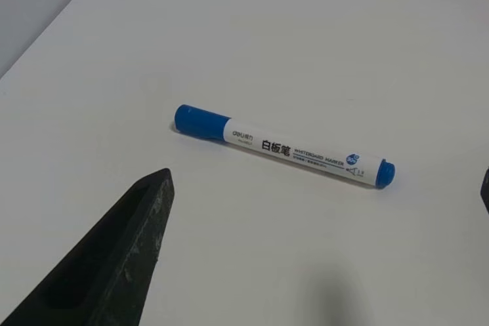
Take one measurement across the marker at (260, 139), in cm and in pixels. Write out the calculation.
Actual size ≈ 14.3 cm
Edges: (175, 115), (393, 176)
Size in pixels = sqrt((393 - 175)^2 + (176 - 115)^2) = 226 px
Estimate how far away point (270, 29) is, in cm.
38.7
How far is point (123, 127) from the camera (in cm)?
29.2
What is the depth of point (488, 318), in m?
0.186
